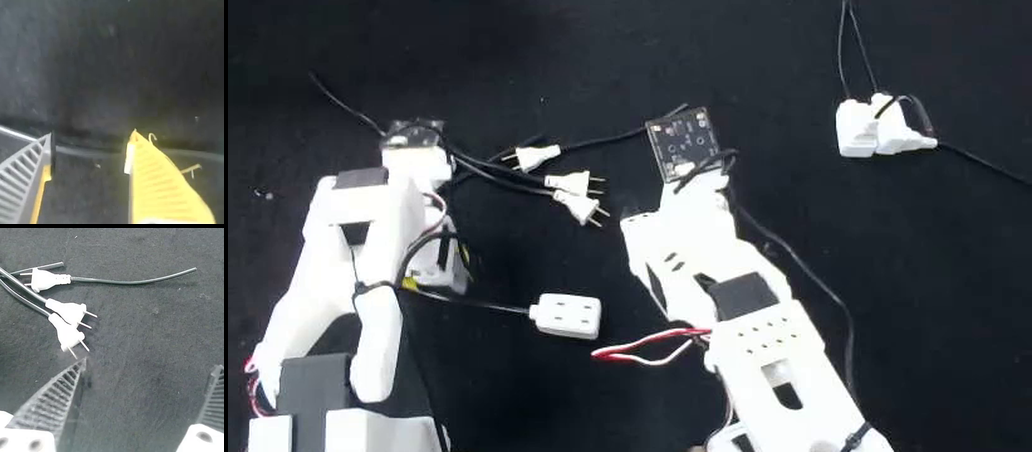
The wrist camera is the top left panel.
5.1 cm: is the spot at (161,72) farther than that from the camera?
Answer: Yes
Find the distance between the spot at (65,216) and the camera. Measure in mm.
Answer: Approximately 157 mm.
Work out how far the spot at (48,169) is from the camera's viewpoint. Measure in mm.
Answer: Estimated at 108 mm.
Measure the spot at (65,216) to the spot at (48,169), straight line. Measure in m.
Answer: roughly 0.060 m
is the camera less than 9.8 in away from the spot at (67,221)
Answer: Yes
